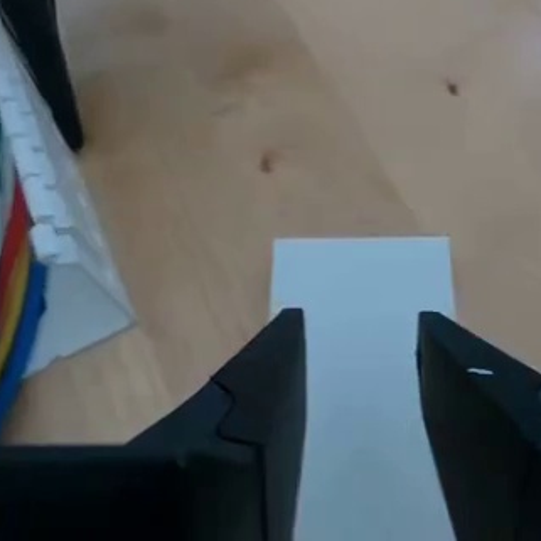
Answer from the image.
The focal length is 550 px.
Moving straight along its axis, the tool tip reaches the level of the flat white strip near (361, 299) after 0.050 meters.
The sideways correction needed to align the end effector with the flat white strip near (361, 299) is 0.007 meters to the right.
